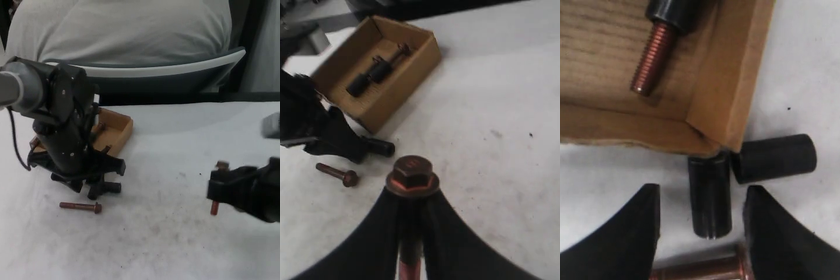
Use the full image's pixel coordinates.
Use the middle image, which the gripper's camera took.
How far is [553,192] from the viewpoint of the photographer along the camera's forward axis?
0.876 ft

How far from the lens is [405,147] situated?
35.3 centimetres

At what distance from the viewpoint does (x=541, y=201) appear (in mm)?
266

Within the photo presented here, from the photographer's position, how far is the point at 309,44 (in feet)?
0.930

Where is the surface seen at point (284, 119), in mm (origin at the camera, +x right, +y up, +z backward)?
(-130, 20, -270)

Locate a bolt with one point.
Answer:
(412, 177)

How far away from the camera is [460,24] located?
0.440 meters

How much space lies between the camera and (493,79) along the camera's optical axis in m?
0.361

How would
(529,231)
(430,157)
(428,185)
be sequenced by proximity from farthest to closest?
(430,157)
(529,231)
(428,185)

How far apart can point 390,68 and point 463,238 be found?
382mm

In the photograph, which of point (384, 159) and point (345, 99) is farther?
point (345, 99)

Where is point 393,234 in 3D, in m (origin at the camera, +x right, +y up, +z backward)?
(-0.008, -0.028, -0.088)

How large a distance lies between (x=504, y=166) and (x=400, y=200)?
0.707ft

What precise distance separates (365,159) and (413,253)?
0.859 ft

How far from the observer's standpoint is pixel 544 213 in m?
0.260

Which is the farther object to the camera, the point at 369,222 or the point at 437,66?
the point at 437,66

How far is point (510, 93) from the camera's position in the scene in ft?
1.118

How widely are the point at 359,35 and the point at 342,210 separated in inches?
11.22
